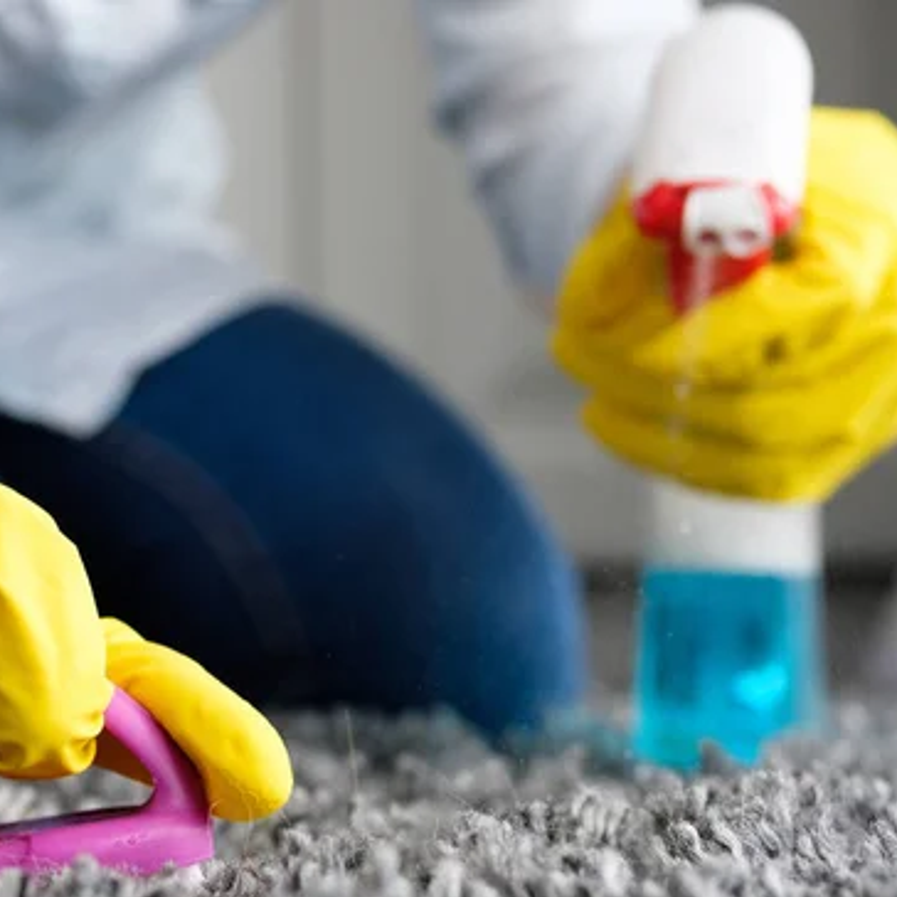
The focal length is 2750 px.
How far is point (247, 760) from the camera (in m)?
0.762
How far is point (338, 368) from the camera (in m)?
1.394
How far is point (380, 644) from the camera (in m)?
1.284
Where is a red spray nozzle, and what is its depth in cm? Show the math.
Location: (713, 232)
Edges: (646, 235), (797, 220)
Size in the image = sqrt((797 - 646)**2 + (235 - 220)**2) = 152 px
True size ~ 5.1 cm
Distance from the camera = focal length * true size / size in the image = 2750 * 5.1 / 152 = 92.3 cm
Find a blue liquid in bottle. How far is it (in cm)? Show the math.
Location: (725, 661)
Edges: (639, 755), (811, 575)
Size in the image = sqrt((811 - 639)**2 + (755 - 575)**2) = 249 px
True size ~ 9.6 cm
Distance from the camera = focal length * true size / size in the image = 2750 * 9.6 / 249 = 106.0 cm
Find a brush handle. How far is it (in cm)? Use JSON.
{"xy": [121, 728], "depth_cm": 76.2}
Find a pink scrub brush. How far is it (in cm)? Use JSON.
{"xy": [35, 839], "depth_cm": 77.8}
